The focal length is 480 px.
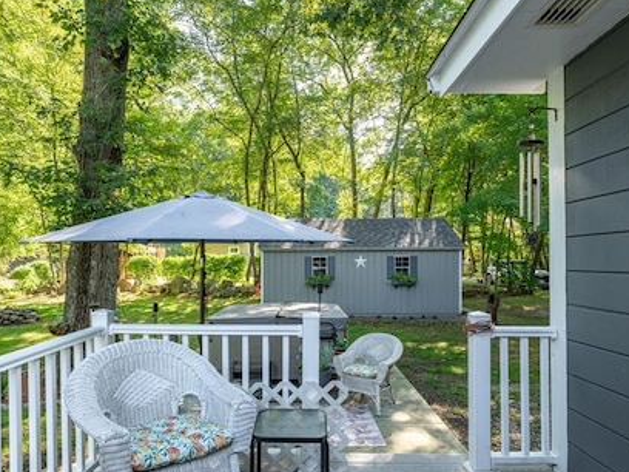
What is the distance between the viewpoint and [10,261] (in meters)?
23.6

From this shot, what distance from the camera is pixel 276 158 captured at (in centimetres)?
1913

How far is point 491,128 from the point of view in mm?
12661

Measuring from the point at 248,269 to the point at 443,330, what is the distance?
364 inches

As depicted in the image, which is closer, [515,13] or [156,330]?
[515,13]

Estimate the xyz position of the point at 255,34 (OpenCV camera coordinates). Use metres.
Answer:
(-1.78, -5.95, 14.73)

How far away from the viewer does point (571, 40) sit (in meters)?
2.83

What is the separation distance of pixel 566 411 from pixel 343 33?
14.3 feet

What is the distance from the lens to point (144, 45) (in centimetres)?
562

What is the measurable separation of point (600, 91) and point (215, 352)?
3961 mm

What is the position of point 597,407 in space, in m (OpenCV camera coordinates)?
(1.61, 0.98, 2.73)

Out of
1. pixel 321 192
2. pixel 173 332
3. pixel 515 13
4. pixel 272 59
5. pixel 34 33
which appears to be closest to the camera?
pixel 515 13

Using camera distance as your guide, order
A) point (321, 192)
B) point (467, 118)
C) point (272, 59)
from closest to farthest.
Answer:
point (467, 118) < point (272, 59) < point (321, 192)

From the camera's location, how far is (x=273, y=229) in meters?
3.08

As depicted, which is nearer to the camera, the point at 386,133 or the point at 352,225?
the point at 352,225

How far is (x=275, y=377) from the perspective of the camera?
4921 mm

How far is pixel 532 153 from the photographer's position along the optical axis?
3.47 m

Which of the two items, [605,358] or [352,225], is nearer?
[605,358]

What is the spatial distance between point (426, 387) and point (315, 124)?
1298 centimetres

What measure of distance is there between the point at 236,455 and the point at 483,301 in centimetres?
1463

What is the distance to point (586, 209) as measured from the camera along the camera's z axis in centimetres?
292

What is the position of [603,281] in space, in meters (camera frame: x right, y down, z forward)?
(1.62, 0.26, 2.73)

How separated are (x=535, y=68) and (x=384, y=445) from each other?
3.16 m
